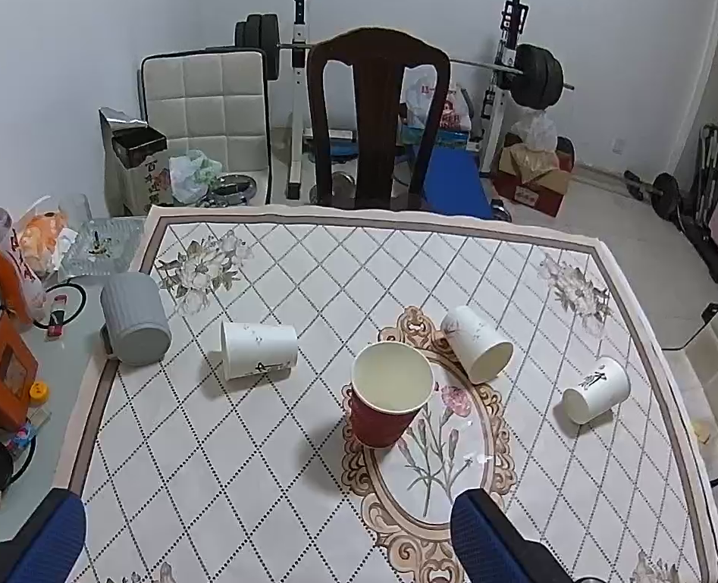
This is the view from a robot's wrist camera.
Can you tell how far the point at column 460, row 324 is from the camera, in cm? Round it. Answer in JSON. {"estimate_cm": 61}
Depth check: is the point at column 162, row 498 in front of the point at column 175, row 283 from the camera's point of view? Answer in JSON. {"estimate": true}
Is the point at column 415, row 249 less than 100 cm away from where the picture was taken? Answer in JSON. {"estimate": true}
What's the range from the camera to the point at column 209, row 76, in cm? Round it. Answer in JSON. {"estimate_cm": 132}
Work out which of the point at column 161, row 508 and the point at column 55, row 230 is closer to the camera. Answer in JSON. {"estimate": "point at column 161, row 508"}
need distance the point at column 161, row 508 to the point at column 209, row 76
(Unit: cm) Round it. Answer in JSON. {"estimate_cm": 131}
